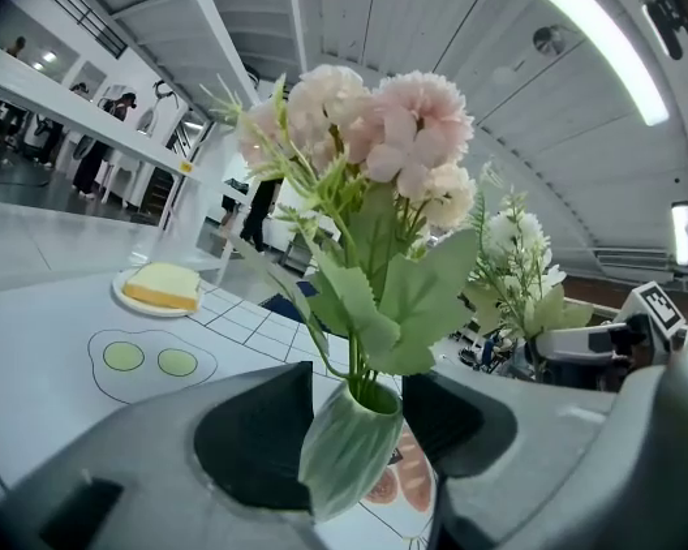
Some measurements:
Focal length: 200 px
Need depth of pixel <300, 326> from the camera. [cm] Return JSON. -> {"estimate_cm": 41.1}
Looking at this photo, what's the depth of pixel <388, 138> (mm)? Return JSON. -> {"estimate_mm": 87}
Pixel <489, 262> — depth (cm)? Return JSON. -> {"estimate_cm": 20.5}
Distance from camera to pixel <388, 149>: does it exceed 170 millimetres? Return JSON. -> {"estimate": false}
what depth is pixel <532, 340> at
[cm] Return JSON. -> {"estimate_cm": 13.9}
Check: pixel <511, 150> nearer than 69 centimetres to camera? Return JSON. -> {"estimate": false}
